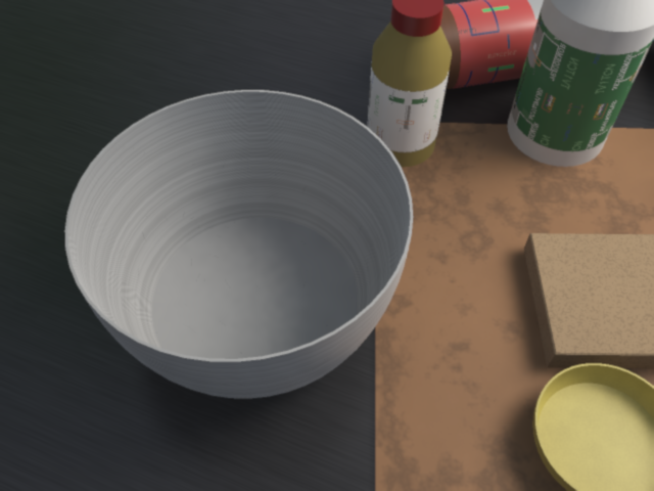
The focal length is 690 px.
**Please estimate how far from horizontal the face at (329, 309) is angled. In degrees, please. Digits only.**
0

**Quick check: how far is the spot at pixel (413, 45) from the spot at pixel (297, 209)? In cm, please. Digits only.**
12.3

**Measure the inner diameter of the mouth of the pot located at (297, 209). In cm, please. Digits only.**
16.8

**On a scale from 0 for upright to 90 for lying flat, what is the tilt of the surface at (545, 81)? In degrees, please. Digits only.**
0

